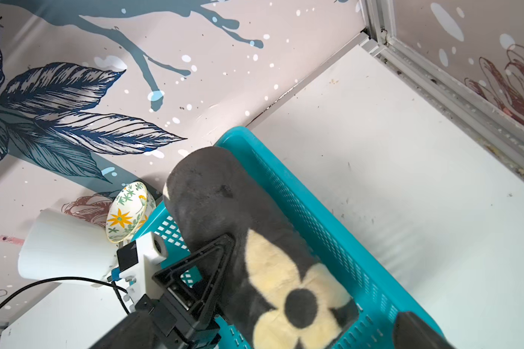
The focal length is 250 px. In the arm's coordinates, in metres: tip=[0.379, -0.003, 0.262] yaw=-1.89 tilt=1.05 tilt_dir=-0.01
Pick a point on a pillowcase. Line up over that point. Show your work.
Pillowcase: pixel (259, 269)
Going straight down, the gripper lands at: (370, 330)
Error right in the image ≈ -0.073 m
Error up in the image ≈ 0.046 m
Image right, in the arm's axes = (cos(yaw), sin(yaw)) = (cos(-1.89), sin(-1.89)) = (-0.314, -0.949)
Image up, in the arm's axes = (-sin(yaw), cos(yaw)) = (0.949, -0.314)
Move = error right · image right + error up · image up = -0.073 · (-0.314, -0.949) + 0.046 · (0.949, -0.314) = (0.067, 0.055) m
New position = tip + move = (0.379, -0.003) + (0.067, 0.055) = (0.446, 0.052) m
Length of the move = √(0.067² + 0.055²) = 0.087 m
Lined up before moving (within 0.02 m)? 0.087 ≥ 0.02, so no
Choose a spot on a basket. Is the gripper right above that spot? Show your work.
Basket: pixel (369, 281)
Going straight down, the gripper lands at: (370, 330)
Error right in the image ≈ 0.017 m
Error up in the image ≈ 0.036 m
Image right, in the arm's axes = (cos(yaw), sin(yaw)) = (cos(-1.89), sin(-1.89)) = (-0.314, -0.949)
Image up, in the arm's axes = (-sin(yaw), cos(yaw)) = (0.949, -0.314)
Move = error right · image right + error up · image up = 0.017 · (-0.314, -0.949) + 0.036 · (0.949, -0.314) = (0.029, -0.027) m
New position = tip + move = (0.379, -0.003) + (0.029, -0.027) = (0.408, -0.030) m
Length of the move = √(0.029² + (-0.027)²) = 0.040 m
Lined up (within 0.02 m)? 0.040 ≥ 0.02, so no
